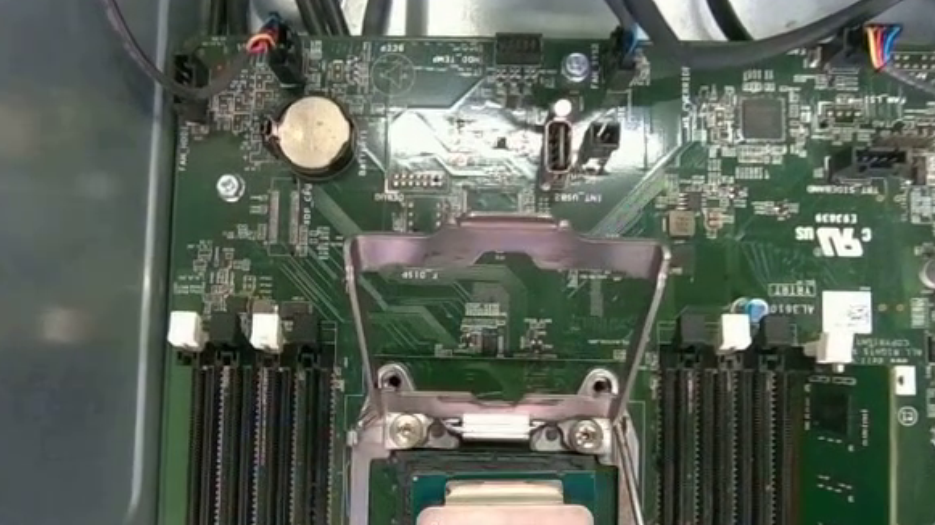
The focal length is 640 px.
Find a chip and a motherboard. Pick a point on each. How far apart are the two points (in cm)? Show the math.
Chip: at (763, 113), depth ≈ 17.5 cm
Motherboard: at (802, 194), depth ≈ 17.3 cm
Difference across the image ≈ 2.5 cm
Depth difference = 17.5 - 17.3 = 0.2 cm
Distance = √(difference across the image² + depth difference²) = √(2.5² + 0.2²) = 2.5 cm
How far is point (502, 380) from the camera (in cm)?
17.1
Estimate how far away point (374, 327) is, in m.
0.173
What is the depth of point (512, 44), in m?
0.175
